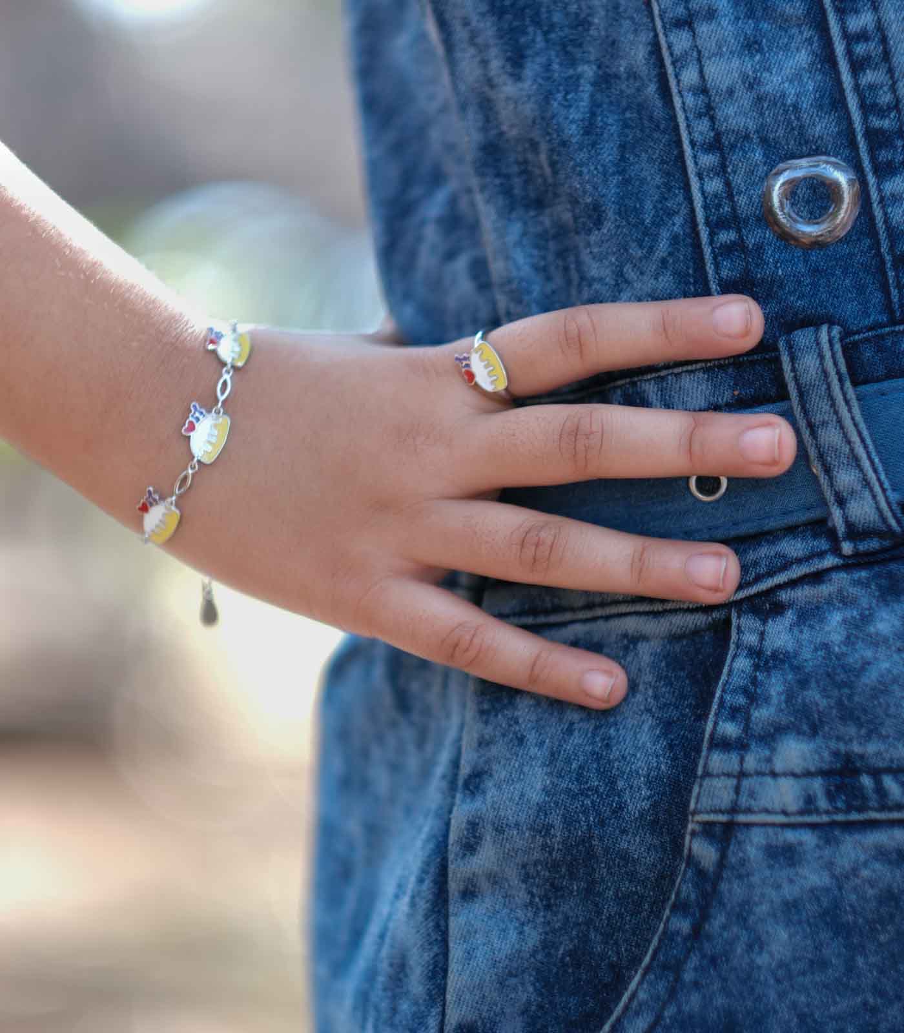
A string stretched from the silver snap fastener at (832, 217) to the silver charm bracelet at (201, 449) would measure 138mm.
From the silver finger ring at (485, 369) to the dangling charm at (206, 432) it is 61mm.
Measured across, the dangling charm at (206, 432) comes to 10mm.
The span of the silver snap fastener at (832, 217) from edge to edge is 19mm.
